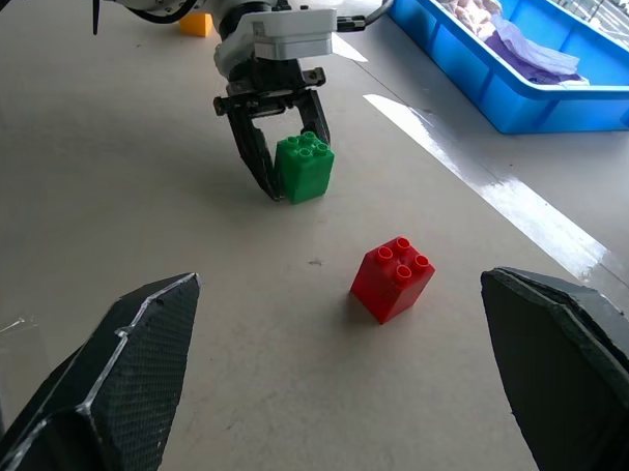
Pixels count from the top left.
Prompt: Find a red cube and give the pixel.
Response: (393,277)

